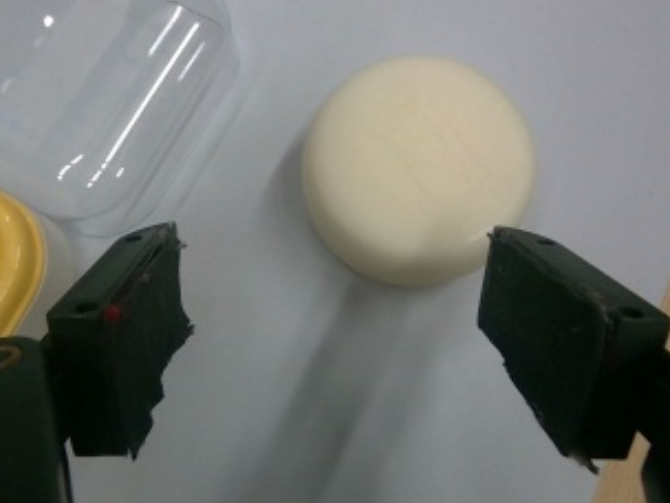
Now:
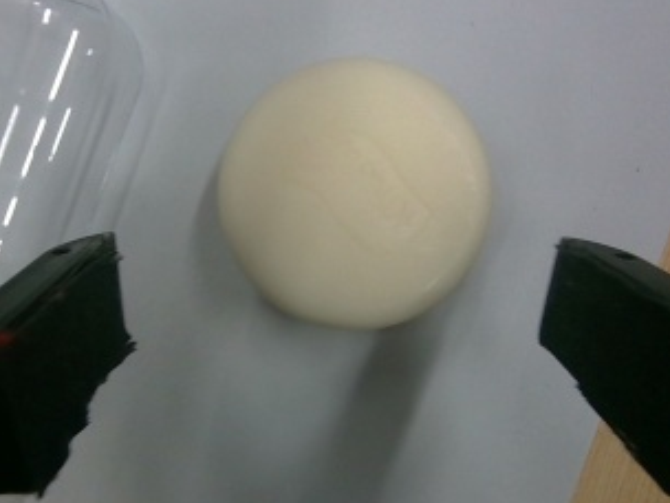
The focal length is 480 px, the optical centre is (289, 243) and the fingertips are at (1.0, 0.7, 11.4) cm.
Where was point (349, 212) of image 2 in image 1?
[421, 163]
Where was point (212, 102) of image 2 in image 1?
[300, 91]
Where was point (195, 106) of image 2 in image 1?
[285, 93]
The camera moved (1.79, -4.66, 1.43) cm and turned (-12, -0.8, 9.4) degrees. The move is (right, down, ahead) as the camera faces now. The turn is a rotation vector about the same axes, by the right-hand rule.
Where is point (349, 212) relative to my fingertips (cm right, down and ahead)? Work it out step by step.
Match in image 1: (421, 163)
Lens distortion: small
Without the rotation = (421, 163) rotated by (12, 0.8, -9.4) degrees = (413, 31)
Parallax in y = 31 - 212 = -181 px
Pixels from centre = 31 - 243 = -212 px
Depth = (focal length * move down - pixels from centre * move ahead) / parallax = (480 * (-4.66) - (-212) * 1.43) / (-181) = (-2236.8 - (-303.16)) / (-181) = -1933.64 / (-181) = 10.7 cm
Right of the camera = (x - centre x) * depth / focal length = (349 - 289) * 10.7 / 480 = 1.3 cm
Down from the camera = (y - centre y) * depth / focal length = (212 - 243) * 10.7 / 480 = -0.7 cm
From the fingertips = (right, down, depth) - fingertips = (1.3, -0.7, 10.7) - (1.0, 0.7, 11.4) = (0.3, -1.4, -0.7) cm
Would closing now pinch that exact spot? maybe
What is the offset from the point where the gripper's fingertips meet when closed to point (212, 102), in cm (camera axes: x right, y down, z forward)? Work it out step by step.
Match in image 1: (300, 91)
Lens distortion: small
Without the rotation = (300, 91) rotated by (12, 0.8, -9.4) degrees = (272, -29)
Parallax in y = -29 - 102 = -131 px
Pixels from centre = -29 - 243 = -272 px
Depth = (focal length * move down - pixels from centre * move ahead) / parallax = (480 * (-4.66) - (-272) * 1.43) / (-131) = (-2236.8 - (-388.96)) / (-131) = -1847.84 / (-131) = 14.1 cm
Right of the camera = (x - centre x) * depth / focal length = (212 - 289) * 14.1 / 480 = -2.3 cm
Down from the camera = (y - centre y) * depth / focal length = (102 - 243) * 14.1 / 480 = -4.1 cm
From the fingertips = (right, down, depth) - fingertips = (-2.3, -4.1, 14.1) - (1.0, 0.7, 11.4) = (-3.3, -4.8, 2.7) cm
Would closing now pinch that exact spot? no
